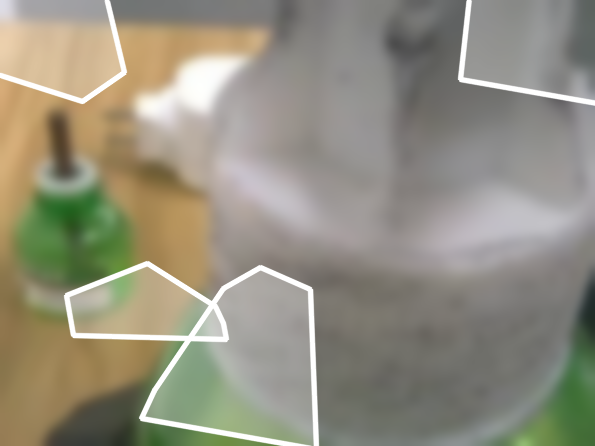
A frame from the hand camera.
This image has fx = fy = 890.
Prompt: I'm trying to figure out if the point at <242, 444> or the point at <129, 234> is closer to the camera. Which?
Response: point at <242, 444>

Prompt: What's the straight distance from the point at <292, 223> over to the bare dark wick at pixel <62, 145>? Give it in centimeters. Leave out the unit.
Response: 25.2

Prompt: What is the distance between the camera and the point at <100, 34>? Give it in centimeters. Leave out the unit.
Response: 50.7

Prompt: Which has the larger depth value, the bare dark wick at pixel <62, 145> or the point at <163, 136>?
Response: point at <163, 136>

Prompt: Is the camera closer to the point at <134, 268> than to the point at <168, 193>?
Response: yep

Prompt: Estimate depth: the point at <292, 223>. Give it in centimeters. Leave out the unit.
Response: 5.4

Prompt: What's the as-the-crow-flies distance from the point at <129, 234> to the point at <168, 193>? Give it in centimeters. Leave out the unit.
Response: 6.7

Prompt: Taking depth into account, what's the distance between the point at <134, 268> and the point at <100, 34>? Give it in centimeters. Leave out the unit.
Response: 21.9

